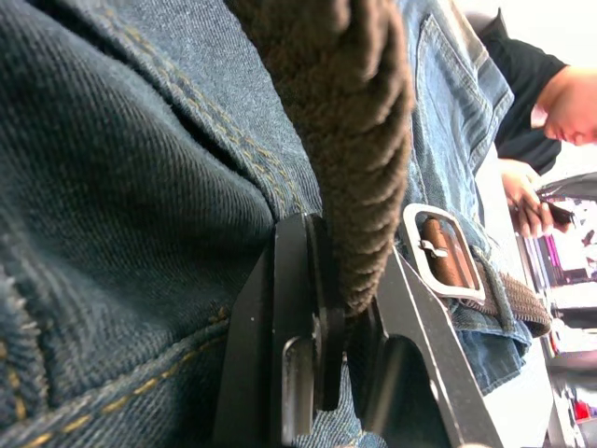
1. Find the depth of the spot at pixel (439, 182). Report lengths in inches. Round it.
8 inches or so.
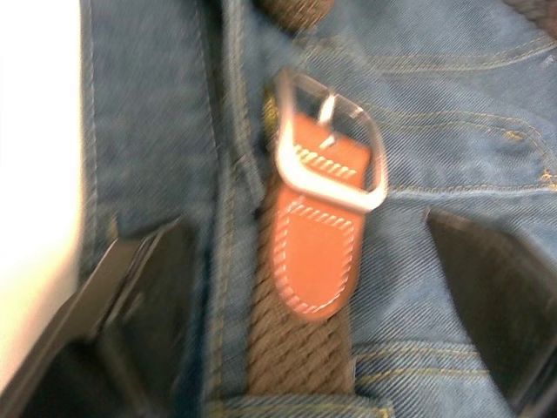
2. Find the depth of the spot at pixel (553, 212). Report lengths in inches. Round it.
6 inches or so.
